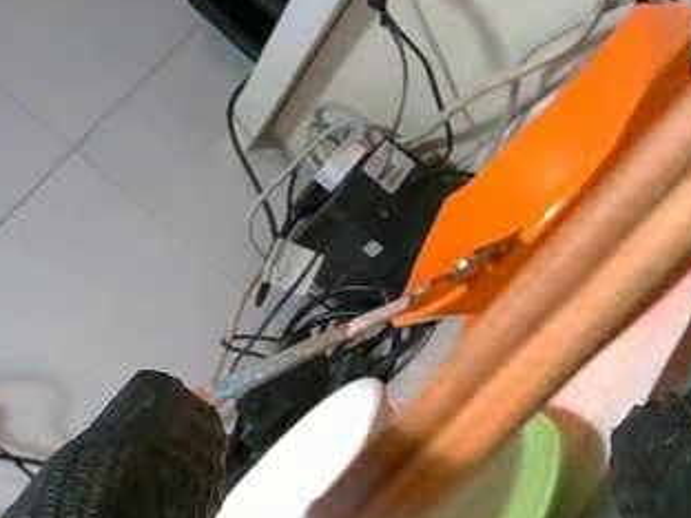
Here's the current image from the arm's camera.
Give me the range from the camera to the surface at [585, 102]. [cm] It's about 47.1 cm away.
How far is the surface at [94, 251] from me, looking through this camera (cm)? Roughly 89.1 cm.
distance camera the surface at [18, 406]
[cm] Somewhere near 82.2 cm.
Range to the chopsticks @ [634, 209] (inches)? I'd say 3.8 in.
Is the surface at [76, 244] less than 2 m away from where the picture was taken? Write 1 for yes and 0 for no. 1
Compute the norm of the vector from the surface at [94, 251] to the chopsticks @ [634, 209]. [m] Straight line: 0.843 m.
